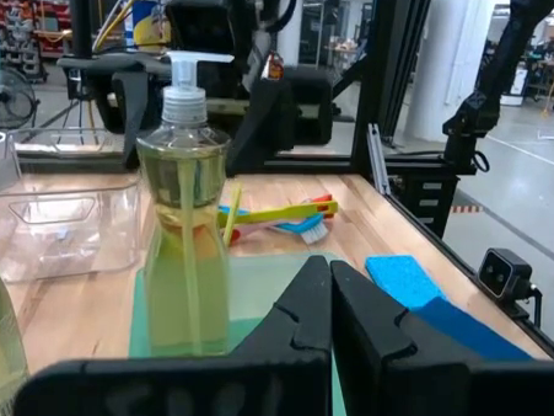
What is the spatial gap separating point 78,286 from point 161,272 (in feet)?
0.670

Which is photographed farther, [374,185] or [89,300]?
[374,185]

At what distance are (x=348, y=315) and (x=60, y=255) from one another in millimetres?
438

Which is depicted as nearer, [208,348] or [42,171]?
[208,348]

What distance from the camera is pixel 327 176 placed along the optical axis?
762 millimetres

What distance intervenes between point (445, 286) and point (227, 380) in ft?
1.577

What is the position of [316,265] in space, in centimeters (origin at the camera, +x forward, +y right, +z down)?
(10.0, 1.0, 1.4)

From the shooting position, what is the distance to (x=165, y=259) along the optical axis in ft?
0.899

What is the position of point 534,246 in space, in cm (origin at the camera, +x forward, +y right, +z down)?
(214.0, 144.4, 21.6)

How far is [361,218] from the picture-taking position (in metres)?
0.612

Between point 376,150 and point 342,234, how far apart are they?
26.6cm

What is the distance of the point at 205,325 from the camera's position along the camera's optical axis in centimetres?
28.6

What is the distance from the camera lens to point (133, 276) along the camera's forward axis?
0.453 meters

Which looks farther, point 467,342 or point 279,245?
point 279,245

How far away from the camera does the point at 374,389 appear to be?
6.4cm

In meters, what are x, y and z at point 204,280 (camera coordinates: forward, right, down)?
(0.277, -0.050, 0.049)

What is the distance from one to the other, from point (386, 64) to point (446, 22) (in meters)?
3.679

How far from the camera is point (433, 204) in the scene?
0.893 m

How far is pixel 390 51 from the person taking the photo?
0.778 meters

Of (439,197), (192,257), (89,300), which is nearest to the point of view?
(192,257)

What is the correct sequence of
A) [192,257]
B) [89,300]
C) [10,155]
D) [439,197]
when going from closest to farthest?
[192,257] < [89,300] < [10,155] < [439,197]

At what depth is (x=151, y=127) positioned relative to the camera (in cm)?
28.7

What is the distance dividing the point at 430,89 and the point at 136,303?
4.232m
